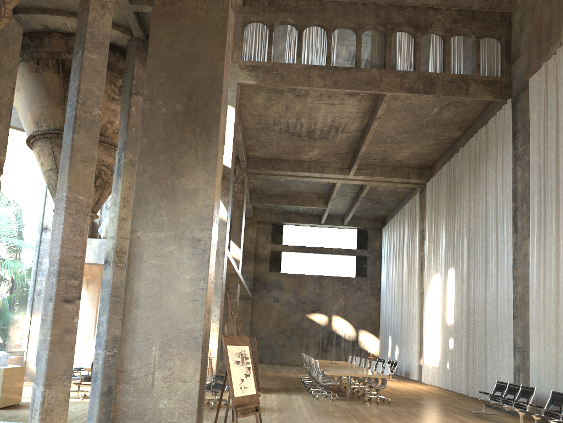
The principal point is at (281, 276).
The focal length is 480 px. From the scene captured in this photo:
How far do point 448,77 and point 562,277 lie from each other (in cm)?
691

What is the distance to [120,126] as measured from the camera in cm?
792

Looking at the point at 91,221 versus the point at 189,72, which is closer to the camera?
the point at 189,72

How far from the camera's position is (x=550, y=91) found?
38.4ft

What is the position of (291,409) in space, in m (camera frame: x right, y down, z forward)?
(0.22, 2.92, 10.65)

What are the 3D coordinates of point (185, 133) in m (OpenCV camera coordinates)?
(-1.32, -1.97, 6.62)

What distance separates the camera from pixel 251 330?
97.7 feet

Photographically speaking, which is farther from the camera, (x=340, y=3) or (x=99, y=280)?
(x=99, y=280)

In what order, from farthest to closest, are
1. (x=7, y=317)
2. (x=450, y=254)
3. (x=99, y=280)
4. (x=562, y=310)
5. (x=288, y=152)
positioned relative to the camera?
1. (x=7, y=317)
2. (x=288, y=152)
3. (x=450, y=254)
4. (x=99, y=280)
5. (x=562, y=310)

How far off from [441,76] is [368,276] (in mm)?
17213

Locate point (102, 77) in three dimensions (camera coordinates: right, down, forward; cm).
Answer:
(-226, -251, 610)

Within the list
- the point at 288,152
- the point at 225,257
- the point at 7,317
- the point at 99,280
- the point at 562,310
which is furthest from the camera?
the point at 7,317

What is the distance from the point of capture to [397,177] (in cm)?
2129

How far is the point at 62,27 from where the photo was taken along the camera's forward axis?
25.9 feet

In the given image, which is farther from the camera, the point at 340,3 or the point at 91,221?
the point at 91,221

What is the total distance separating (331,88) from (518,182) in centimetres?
589

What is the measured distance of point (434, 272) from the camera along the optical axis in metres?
19.6

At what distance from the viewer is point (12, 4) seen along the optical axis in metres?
5.37

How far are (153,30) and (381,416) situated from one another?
8.43 metres

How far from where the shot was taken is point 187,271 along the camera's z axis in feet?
20.9

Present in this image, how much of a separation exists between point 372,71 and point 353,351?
18.9 meters

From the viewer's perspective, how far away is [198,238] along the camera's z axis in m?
6.44

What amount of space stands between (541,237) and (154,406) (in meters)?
10.1
